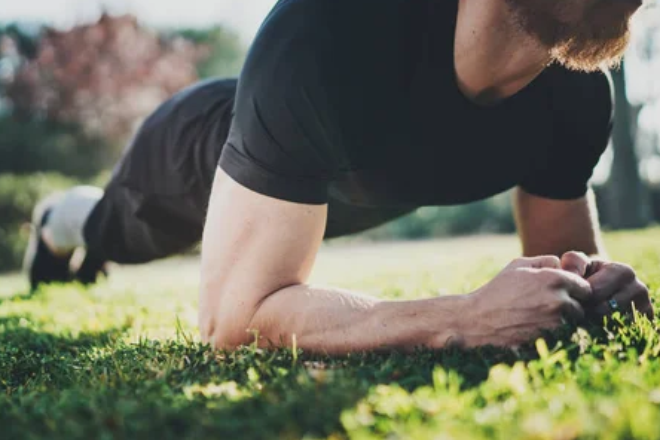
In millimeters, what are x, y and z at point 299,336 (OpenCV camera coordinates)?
(-93, 352, 1872)

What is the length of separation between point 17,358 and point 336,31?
1648 millimetres

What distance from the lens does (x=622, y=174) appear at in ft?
44.3

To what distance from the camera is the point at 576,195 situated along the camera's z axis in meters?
2.82

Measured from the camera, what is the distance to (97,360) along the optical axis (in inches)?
81.3

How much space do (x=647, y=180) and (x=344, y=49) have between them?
24445mm

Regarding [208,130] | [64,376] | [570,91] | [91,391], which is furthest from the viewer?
[208,130]

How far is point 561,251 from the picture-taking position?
2832mm

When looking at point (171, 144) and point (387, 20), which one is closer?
point (387, 20)

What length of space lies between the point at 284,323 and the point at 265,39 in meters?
0.94

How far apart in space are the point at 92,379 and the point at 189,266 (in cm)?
960

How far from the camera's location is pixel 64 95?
71.5ft

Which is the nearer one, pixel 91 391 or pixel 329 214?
pixel 91 391

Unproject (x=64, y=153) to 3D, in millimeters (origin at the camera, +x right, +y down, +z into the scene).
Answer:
(-9262, -2307, 21068)

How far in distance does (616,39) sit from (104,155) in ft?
72.6

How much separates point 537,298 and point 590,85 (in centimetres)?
131

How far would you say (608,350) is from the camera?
166 cm

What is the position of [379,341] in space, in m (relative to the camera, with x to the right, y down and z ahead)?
(0.14, 0.35, 1.82)

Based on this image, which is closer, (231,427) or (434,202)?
(231,427)

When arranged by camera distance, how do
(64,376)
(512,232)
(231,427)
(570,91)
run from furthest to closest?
(512,232), (570,91), (64,376), (231,427)

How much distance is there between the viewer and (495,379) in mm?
1412

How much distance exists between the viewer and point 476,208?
2186cm

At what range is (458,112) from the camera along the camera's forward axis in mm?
2258
